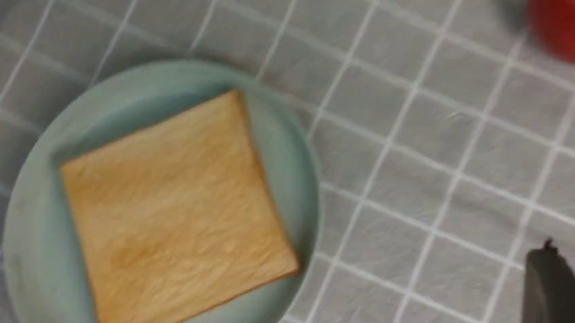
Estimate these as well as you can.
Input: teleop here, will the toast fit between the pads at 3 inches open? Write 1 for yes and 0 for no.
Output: 0
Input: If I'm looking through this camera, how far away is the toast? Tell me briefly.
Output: 13.7 inches, roughly.
